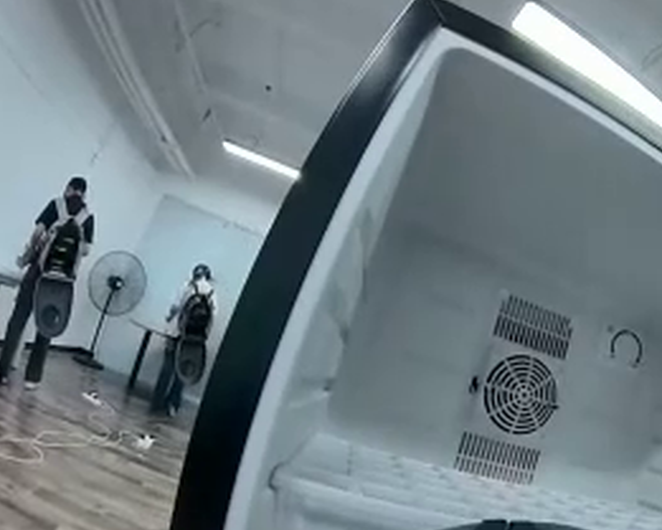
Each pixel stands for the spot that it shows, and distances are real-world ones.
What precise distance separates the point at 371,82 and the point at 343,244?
0.248 ft

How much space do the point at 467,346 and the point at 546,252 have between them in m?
0.113

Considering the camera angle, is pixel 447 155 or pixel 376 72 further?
pixel 447 155

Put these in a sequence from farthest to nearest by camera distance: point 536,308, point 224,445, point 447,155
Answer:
point 536,308
point 447,155
point 224,445

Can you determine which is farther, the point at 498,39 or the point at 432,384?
the point at 432,384

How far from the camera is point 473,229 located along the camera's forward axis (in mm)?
312

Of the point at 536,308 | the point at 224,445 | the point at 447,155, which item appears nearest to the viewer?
the point at 224,445

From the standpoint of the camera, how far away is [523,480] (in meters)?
0.295

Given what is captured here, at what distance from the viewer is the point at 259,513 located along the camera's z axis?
139mm

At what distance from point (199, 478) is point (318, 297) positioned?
79 millimetres

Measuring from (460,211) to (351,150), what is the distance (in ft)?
0.533

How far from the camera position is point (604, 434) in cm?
29.9

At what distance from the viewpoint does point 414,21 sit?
0.606ft

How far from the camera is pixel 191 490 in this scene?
0.442ft

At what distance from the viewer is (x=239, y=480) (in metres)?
0.132

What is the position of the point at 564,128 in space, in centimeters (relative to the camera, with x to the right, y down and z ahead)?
(12.2, -8.4, 18.8)

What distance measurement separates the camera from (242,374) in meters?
0.146

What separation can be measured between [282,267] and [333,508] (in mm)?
102

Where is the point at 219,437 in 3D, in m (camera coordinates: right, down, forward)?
(-0.044, 0.060, 0.140)

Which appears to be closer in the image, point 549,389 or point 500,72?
point 500,72

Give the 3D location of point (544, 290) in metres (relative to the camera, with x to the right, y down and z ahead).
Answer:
(0.204, 0.020, 0.337)

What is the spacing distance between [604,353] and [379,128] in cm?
33.7

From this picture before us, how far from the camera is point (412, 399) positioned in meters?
0.320
